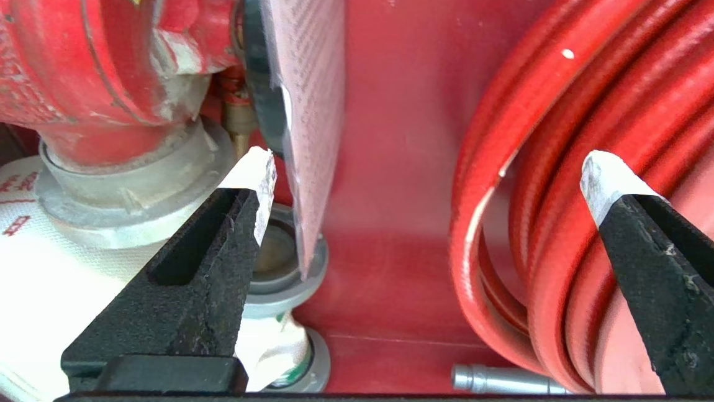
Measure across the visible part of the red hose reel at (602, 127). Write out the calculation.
Physical span: about 9.7 cm
Endpoints: (502, 66), (682, 177)
Span in the image = sqrt((682 - 502)^2 + (177 - 66)^2) = 211 px
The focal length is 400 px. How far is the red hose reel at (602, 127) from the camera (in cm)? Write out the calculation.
Distance from the camera = focal length * physical span / span in the image = 400 * 9.7 / 211 = 18.4 cm
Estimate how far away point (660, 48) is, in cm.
17.2
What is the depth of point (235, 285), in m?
0.093
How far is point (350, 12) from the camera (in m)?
0.254
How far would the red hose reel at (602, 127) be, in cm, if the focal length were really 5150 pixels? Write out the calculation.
Distance from the camera = focal length * physical span / span in the image = 5150 * 9.7 / 211 = 236.8 cm
